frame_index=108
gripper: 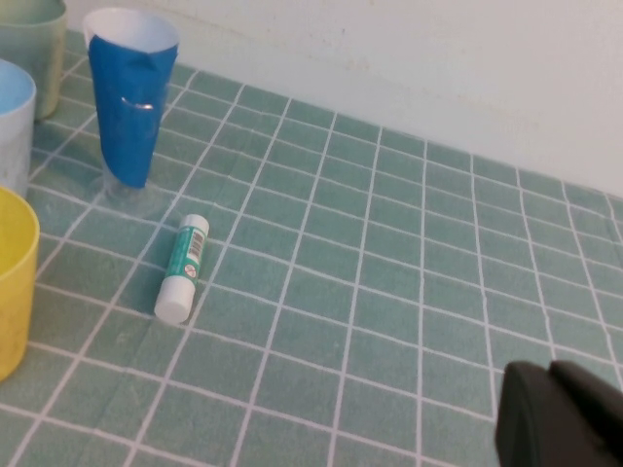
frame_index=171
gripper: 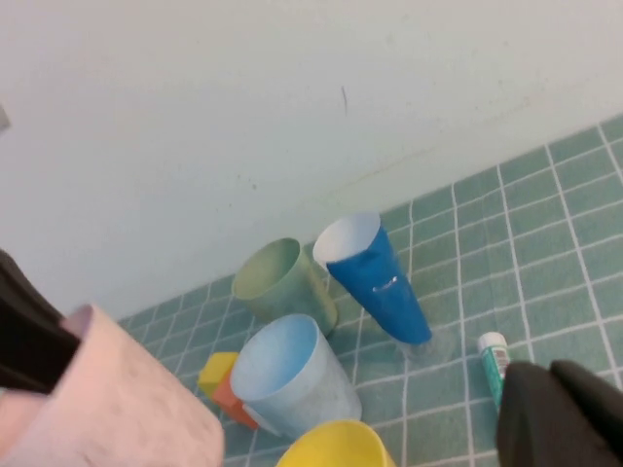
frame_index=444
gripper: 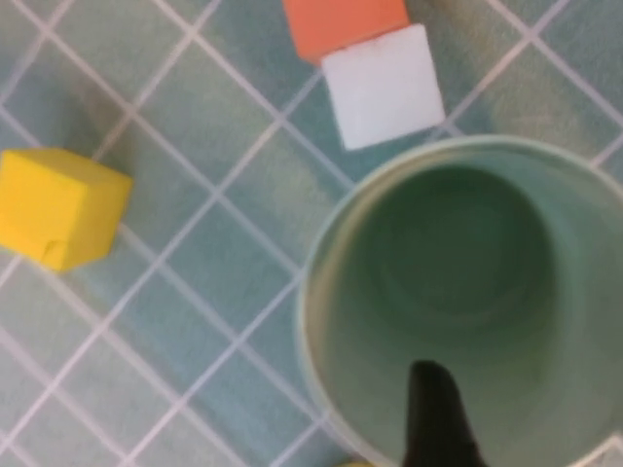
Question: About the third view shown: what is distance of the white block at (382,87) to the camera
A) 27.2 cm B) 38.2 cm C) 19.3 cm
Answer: C

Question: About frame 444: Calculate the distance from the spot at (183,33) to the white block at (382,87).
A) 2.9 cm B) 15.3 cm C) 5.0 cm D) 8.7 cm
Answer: D

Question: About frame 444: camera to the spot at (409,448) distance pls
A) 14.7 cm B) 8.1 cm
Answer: B

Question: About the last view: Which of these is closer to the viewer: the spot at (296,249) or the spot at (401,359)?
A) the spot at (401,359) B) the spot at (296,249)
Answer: A

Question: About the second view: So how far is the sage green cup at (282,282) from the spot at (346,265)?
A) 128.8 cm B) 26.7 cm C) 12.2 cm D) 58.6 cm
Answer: C

